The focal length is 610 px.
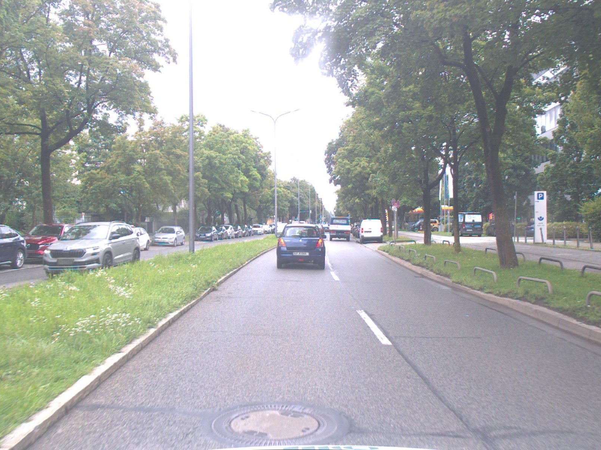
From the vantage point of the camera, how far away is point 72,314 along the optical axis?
7434 millimetres

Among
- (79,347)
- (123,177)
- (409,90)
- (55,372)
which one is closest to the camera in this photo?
(55,372)

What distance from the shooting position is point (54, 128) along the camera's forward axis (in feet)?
107

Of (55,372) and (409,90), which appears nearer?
(55,372)

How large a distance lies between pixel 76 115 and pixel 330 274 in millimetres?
20436

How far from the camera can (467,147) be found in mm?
26840

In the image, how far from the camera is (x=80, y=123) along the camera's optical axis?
3389cm

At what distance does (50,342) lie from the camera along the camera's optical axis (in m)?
6.71

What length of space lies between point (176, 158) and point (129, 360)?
50.2 meters

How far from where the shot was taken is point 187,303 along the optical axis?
1050 centimetres

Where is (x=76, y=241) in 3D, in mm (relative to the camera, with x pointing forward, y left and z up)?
(18295, 6751, -476)

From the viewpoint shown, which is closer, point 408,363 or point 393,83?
point 408,363

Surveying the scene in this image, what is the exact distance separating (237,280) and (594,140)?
26.8 meters

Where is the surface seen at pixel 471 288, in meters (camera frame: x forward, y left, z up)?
(14.45, -4.08, -1.45)

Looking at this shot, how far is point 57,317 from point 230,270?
10405 mm

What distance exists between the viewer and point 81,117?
33.3m

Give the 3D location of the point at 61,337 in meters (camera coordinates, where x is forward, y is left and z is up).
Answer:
(6.60, 2.61, -1.17)

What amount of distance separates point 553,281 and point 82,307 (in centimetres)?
1038

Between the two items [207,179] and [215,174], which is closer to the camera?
[207,179]

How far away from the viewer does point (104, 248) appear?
18.2 m

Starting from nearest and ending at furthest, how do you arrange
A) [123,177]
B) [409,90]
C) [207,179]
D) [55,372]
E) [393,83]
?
[55,372] → [393,83] → [409,90] → [123,177] → [207,179]

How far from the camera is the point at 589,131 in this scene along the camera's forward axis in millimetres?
33972

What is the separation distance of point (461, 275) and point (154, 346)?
10.8 metres
